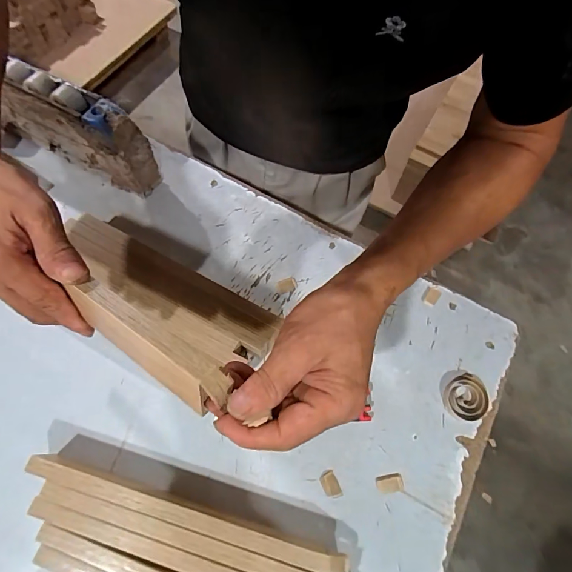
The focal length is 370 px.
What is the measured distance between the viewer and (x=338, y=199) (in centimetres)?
63.5

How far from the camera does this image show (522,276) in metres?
1.563

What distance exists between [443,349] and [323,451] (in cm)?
20.3

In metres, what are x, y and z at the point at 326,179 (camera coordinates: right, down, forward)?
(0.068, -0.179, 0.613)

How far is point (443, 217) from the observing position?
0.289 meters

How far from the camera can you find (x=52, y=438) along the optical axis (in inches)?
16.04

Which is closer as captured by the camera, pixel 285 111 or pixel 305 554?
pixel 305 554

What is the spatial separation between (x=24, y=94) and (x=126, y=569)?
0.540 m

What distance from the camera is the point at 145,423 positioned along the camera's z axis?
41.6 cm

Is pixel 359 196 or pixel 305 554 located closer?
pixel 305 554

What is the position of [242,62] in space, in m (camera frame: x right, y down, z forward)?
(-0.052, -0.266, 0.434)

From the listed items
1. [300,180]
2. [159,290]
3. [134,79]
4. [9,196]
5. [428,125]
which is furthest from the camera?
[134,79]

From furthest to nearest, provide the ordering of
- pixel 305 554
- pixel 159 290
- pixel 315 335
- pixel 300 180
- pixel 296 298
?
pixel 300 180 → pixel 296 298 → pixel 159 290 → pixel 305 554 → pixel 315 335

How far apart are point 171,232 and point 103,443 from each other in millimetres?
283

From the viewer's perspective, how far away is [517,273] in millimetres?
1573

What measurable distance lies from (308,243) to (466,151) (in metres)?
0.247

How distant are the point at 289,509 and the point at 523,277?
5.148ft

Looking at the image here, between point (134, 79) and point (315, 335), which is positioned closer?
point (315, 335)

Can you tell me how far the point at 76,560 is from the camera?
32.6cm

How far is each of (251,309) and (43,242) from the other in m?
0.227

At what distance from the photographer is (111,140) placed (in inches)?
17.74

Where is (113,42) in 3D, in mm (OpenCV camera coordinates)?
(-876, -1236, 1856)

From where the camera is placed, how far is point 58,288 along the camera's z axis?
0.920 feet
